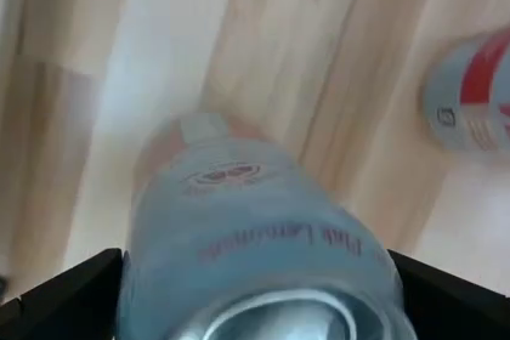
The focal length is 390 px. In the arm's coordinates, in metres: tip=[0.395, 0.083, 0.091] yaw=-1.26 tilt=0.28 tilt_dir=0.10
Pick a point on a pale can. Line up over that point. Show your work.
Pale can: pixel (264, 294)
Spot straight below the gripper: (248, 268)
Offset right in the image ≈ -0.003 m
Offset up in the image ≈ 0.006 m, ignoring height (the point only appears below the landing spot because of the viewpoint)
Image right, in the arm's axes = (cos(yaw), sin(yaw)) = (cos(-1.26), sin(-1.26)) = (0.306, -0.952)
Image up, in the arm's axes = (-sin(yaw), cos(yaw)) = (0.952, 0.306)
Move = offset right * image right + offset up * image up = -0.003 * (0.306, -0.952) + 0.006 * (0.952, 0.306) = (0.005, 0.005) m
New position = tip + move = (0.395, 0.083) + (0.005, 0.005) = (0.400, 0.088) m
Distance to move = sqrt(0.005^2 + 0.005^2) = 0.007 m
Already lined up (within 0.02 m)? 0.007 < 0.02, so yes
